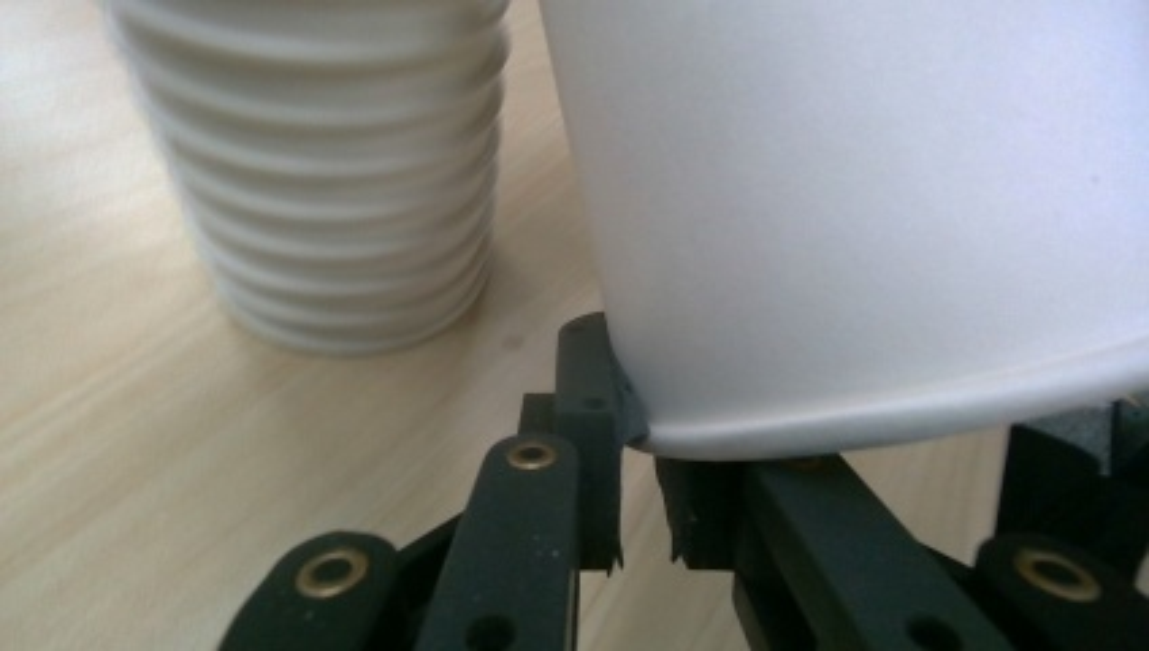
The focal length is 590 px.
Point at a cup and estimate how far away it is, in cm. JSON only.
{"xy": [321, 104], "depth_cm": 11.6}
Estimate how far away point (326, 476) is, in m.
0.148
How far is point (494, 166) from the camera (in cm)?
16.4
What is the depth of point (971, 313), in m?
0.062
